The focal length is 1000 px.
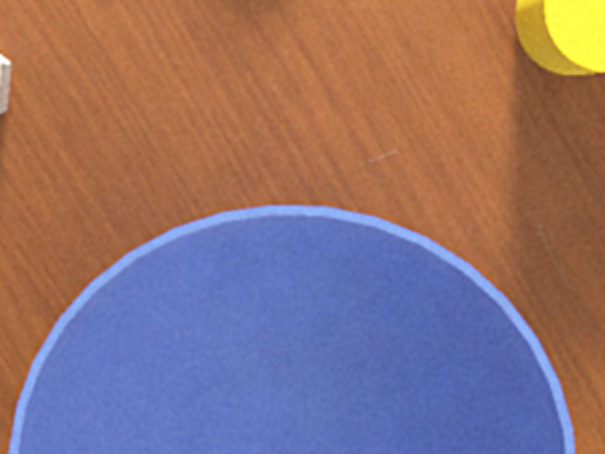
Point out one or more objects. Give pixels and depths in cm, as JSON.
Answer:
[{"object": "cylinder", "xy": [599, 5], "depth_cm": 36.4}, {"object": "bowl", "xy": [287, 446], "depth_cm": 41.6}]

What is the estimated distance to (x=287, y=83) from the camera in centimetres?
40.3

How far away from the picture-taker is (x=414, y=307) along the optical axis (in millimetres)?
390

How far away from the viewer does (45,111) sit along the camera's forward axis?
399 millimetres

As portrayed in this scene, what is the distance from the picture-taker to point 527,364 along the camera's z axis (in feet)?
1.167

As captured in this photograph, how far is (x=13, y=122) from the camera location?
1.310ft
